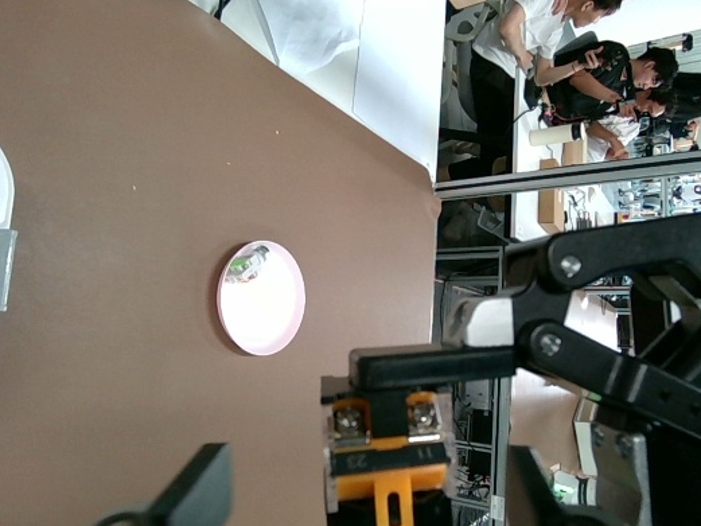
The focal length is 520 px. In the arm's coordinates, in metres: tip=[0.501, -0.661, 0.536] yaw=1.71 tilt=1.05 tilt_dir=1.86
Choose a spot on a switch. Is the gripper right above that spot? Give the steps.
Switch: at (388, 471)
Where the gripper would land: (368, 478)
Error right in the picture ≈ -0.031 m (measured in the arm's xy plane; from this camera angle, the point appears right of the landing spot)
Error up in the picture ≈ 0.015 m
Picture right, in the arm's axes = (cos(yaw), sin(yaw)) = (cos(1.71), sin(1.71)) = (-0.139, 0.990)
Picture up, in the arm's axes = (-sin(yaw), cos(yaw)) = (-0.990, -0.139)
Move = error right × picture right + error up × picture up = -0.031 × (-0.139, 0.990) + 0.015 × (-0.990, -0.139) = (-0.011, -0.033) m
New position = tip + move = (0.501, -0.661) + (-0.011, -0.033) = (0.490, -0.694) m
Distance to move = √((-0.011)² + (-0.033)²) = 0.035 m
Lined up (within 0.02 m)? 0.035 ≥ 0.02, so no
